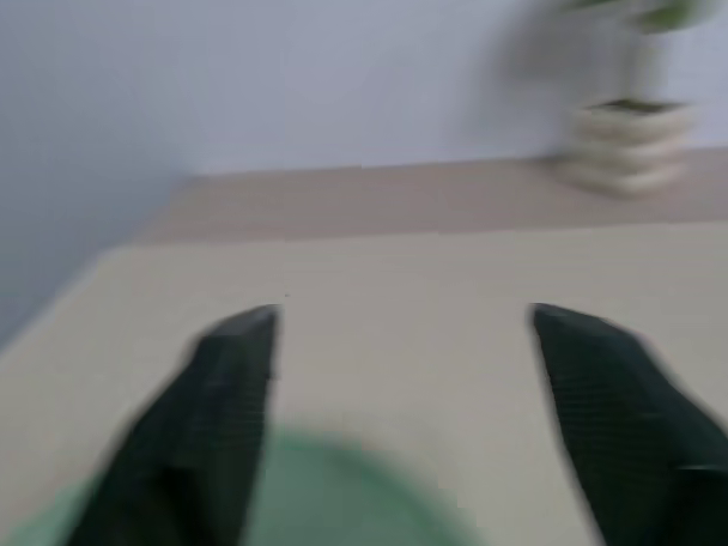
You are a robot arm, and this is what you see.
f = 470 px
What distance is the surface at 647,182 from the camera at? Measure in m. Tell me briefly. Approximately 0.466 m.
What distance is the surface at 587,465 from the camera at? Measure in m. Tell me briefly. Approximately 0.077 m.
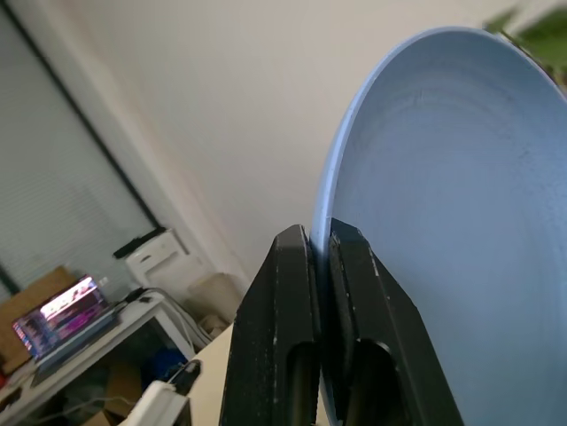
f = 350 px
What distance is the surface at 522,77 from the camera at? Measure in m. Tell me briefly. Approximately 0.160 m.
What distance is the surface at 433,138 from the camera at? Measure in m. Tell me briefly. Approximately 0.143 m.
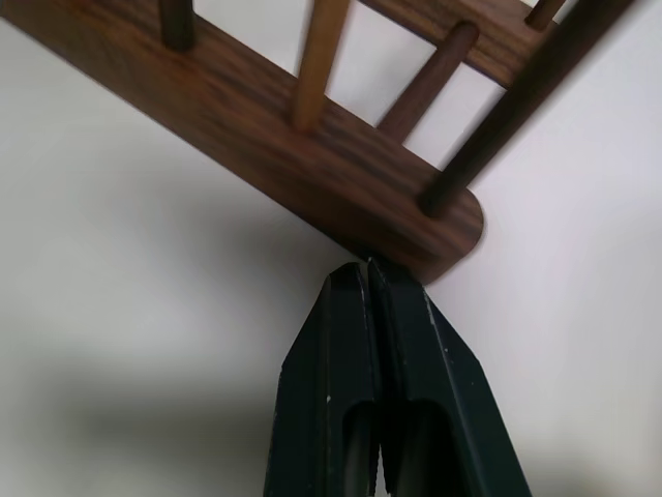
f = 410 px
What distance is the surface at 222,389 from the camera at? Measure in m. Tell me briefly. Approximately 0.087 m.
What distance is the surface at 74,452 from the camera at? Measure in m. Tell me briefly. Approximately 0.077 m.
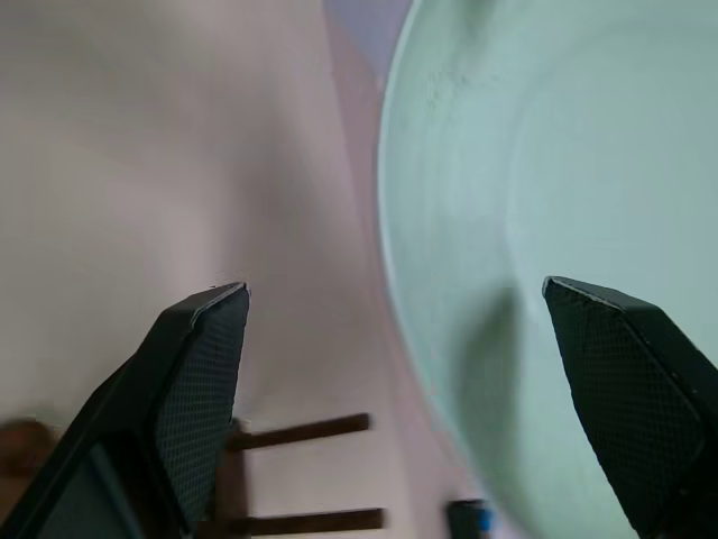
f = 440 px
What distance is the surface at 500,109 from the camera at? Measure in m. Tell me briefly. Approximately 0.117 m.
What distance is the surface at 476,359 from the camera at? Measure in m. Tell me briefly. Approximately 0.104 m.
